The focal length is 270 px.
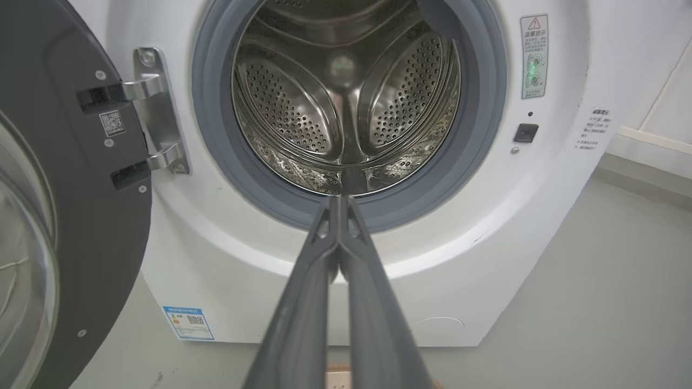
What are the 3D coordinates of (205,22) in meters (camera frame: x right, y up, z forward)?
(-0.130, 0.155, 0.244)

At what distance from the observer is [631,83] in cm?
25.4

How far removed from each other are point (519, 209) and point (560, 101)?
136 mm

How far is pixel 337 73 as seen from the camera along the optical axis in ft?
2.031

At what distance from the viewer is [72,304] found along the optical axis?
23.2 centimetres

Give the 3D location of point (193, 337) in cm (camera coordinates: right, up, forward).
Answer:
(-29.3, -29.3, 50.9)

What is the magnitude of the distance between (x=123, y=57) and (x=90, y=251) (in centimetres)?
18.8

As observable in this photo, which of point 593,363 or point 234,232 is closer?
point 234,232

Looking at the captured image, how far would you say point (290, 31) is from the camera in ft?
1.868

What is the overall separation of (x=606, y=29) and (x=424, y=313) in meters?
0.447

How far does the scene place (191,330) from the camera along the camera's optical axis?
49.3cm

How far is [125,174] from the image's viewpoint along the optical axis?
255mm

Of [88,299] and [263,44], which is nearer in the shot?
[88,299]

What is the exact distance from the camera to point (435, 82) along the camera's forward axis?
64.7cm

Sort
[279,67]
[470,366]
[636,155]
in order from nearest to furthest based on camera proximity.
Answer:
[470,366]
[279,67]
[636,155]

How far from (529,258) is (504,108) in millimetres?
239

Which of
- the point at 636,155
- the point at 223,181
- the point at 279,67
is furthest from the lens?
the point at 636,155

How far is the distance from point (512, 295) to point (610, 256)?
26.35 inches

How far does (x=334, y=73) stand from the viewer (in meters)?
0.619

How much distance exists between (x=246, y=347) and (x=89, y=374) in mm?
293

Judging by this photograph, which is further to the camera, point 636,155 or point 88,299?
point 636,155

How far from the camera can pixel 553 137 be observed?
0.976ft

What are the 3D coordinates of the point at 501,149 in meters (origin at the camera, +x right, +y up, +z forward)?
(0.190, 0.046, 0.316)
